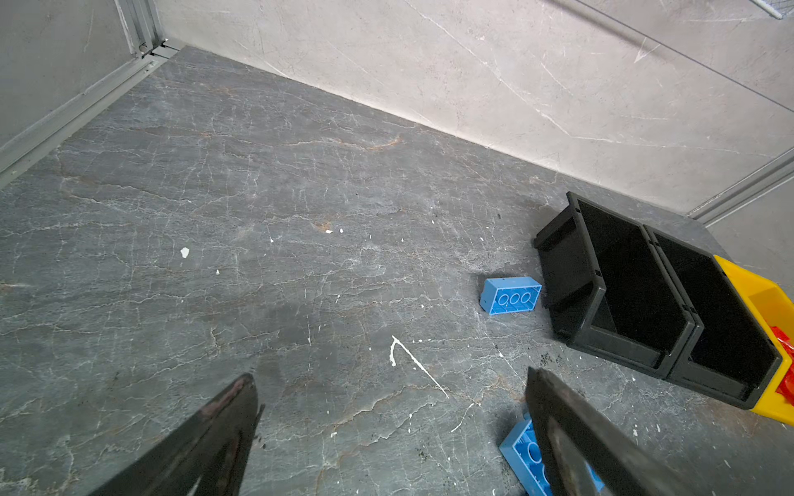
Question: Is the horizontal gap from the black bin at (613, 300) to the right edge bigger than half the image width?
Answer: no

Question: Swinging the camera left or right would put the black bin at (613, 300) closer to the centre of view. Which is it?
Answer: right

